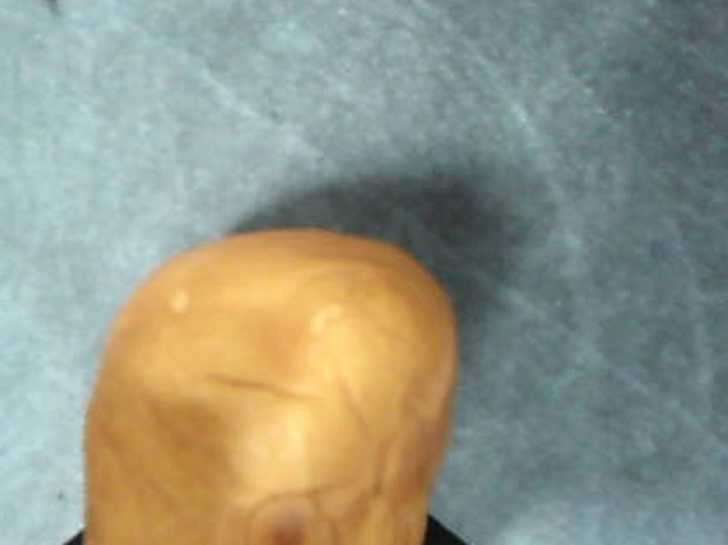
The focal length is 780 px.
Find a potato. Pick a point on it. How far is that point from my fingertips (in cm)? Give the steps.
Where the fingertips would meet: pixel (260, 541), depth: about 12.3 cm
Potato: pixel (272, 403), depth: about 8.5 cm
Ahead = object depth - fingertip depth = 8.5 - 12.3 = -3.8 cm
Right of the fingertips: about 0.1 cm
Down from the fingertips: about -2.4 cm
Total distance = sqrt(ahead^2 + right^2 + down^2) = sqrt((-3.8)^2 + 0.1^2 + (-2.4)^2) = 4.5 cm
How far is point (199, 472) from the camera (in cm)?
8.8
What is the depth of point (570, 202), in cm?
11.8
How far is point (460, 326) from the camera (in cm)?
12.6
